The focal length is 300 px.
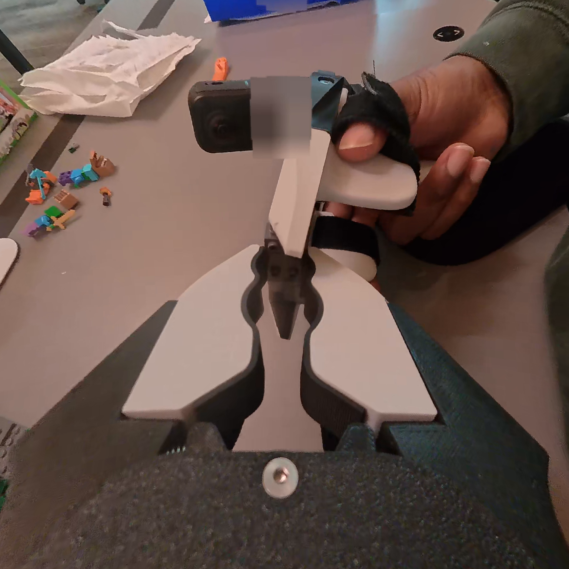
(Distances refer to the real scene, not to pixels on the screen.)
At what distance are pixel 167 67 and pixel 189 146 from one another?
16.9 centimetres

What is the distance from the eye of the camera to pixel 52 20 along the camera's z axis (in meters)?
2.61

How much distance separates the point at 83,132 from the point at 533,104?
1.694 feet

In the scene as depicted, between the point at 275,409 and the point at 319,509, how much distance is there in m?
0.17

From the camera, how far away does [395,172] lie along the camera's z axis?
0.13 m

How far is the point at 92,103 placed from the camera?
41.2cm

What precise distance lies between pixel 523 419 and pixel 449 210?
135 millimetres

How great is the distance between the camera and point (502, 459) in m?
0.06

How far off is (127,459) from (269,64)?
19.43 inches

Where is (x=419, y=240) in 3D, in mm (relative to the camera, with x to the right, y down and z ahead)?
(105, -35, 231)

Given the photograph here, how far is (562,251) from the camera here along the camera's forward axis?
208 millimetres

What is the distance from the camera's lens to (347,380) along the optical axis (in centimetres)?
7.1

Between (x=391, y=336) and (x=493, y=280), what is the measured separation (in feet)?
0.62

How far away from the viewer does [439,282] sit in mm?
229

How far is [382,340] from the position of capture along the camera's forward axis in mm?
82

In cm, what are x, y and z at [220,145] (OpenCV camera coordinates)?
(-4.6, -10.2, 21.2)

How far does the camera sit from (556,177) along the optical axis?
226 millimetres

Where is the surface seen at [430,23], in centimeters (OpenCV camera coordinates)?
(19.0, -34.0, 37.3)
